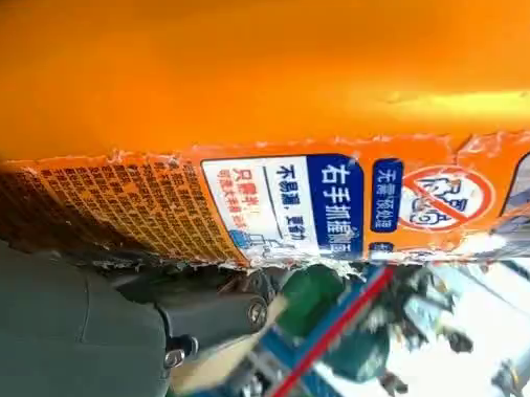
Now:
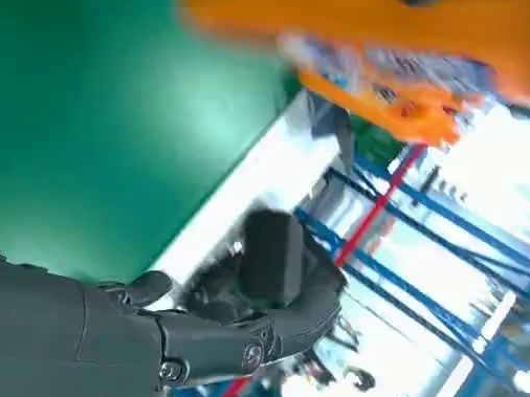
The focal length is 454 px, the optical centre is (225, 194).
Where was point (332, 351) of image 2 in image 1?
[425, 310]
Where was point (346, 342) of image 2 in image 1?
[439, 301]
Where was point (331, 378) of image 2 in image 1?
[423, 339]
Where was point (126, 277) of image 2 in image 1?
hidden
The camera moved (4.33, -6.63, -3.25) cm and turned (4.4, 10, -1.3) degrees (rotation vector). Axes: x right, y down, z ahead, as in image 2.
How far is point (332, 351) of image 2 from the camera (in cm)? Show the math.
Same point in image 1: (425, 310)
Lens distortion: small
Without the rotation = (425, 310) rotated by (-4.4, -10, 1.3) degrees = (337, 344)
Shift in y = 344 - 351 = -7 px, too small to triangulate
Depth: about 408.5 cm
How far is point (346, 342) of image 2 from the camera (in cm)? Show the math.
Same point in image 1: (439, 301)
Lens distortion: small
Without the rotation = (439, 301) rotated by (-4.4, -10, 1.3) degrees = (349, 334)
Shift in y = 334 - 342 = -8 px, too small to triangulate
Depth: about 411.1 cm
